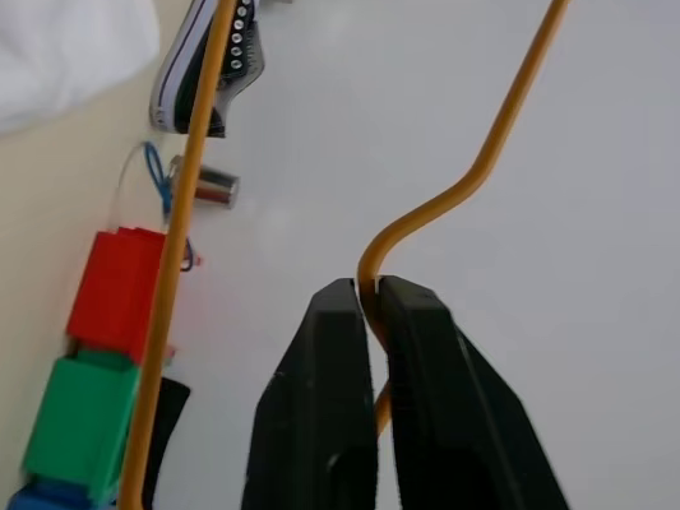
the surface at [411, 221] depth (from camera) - 11.0 cm.
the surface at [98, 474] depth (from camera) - 45.4 cm.
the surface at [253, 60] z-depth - 61.4 cm.
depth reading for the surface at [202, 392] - 65.1 cm.
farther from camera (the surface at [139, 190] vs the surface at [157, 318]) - The surface at [139, 190].
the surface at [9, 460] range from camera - 42.1 cm.
